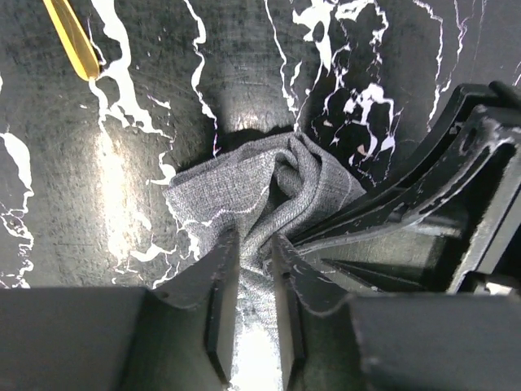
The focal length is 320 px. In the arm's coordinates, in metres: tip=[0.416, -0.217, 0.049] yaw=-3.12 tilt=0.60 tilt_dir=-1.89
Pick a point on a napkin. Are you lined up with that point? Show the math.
Napkin: at (256, 199)
Going straight down, the gripper lands at: (257, 239)
Offset right in the image ~ -0.001 m
Offset up in the image ~ 0.020 m
Image right, in the arm's axes = (cos(yaw), sin(yaw)) = (cos(-3.12), sin(-3.12)) = (-1.000, -0.022)
Image up, in the arm's axes = (-sin(yaw), cos(yaw)) = (0.022, -1.000)
Move = offset right * image right + offset up * image up = -0.001 * (-1.000, -0.022) + 0.020 * (0.022, -1.000) = (0.001, -0.020) m
Target = tip + move = (0.416, -0.217) + (0.001, -0.020) = (0.417, -0.237) m
Distance to move = sqrt(0.001**2 + (-0.020)**2) = 0.02002 m
Lined up (within 0.02 m)? 0.02002 >= 0.02, so no
